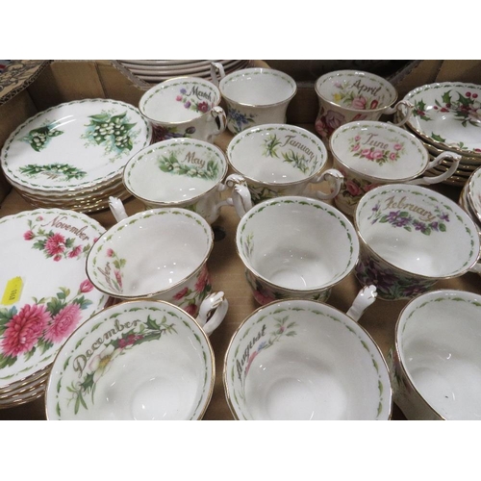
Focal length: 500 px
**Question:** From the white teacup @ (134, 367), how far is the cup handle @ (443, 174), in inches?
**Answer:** About 10.3 in.

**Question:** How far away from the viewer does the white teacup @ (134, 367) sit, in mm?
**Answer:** About 318 mm.

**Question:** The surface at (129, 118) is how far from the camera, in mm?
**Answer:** About 455 mm from the camera.

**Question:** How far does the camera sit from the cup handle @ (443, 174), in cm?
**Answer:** Approximately 37.2 cm.

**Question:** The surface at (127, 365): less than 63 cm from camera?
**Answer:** Yes.

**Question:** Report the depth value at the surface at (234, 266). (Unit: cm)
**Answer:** 36.4 cm.

